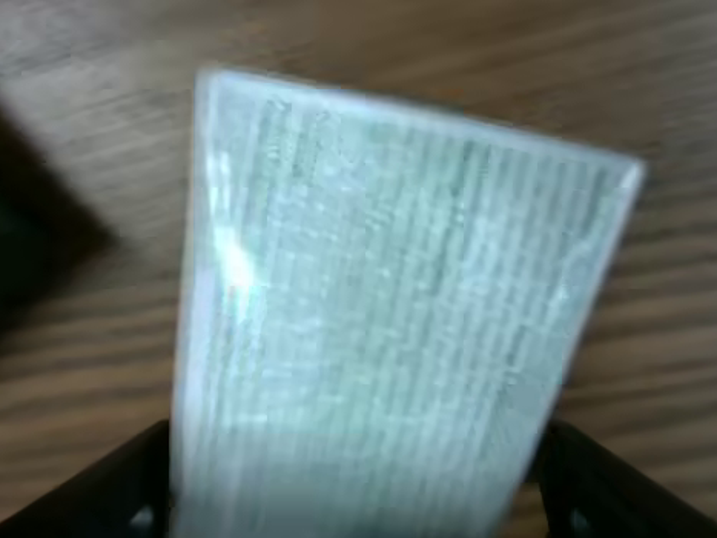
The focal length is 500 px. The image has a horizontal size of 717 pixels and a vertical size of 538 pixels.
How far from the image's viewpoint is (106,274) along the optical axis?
9.4 cm

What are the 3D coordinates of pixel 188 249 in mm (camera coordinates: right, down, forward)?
(-31, -4, 92)

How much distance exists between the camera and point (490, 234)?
0.07m

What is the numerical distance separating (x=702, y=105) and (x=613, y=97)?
0.01 m

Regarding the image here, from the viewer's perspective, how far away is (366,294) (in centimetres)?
7.6

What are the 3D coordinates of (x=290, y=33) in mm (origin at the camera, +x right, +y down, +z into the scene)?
(-11, -38, 81)

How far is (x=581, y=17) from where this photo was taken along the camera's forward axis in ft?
0.26

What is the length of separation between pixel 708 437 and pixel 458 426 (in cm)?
5.4

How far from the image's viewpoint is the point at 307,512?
8.4 centimetres

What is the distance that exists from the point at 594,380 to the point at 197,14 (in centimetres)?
9.6

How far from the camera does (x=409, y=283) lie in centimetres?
7.5

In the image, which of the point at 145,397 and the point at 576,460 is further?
the point at 145,397

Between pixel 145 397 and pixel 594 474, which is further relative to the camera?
pixel 145 397

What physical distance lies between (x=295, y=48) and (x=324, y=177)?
26 mm

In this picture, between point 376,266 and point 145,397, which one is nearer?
point 376,266

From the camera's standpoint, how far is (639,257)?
87mm

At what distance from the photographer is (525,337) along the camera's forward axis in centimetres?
7.9

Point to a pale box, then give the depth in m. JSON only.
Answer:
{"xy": [381, 329], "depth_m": 0.077}
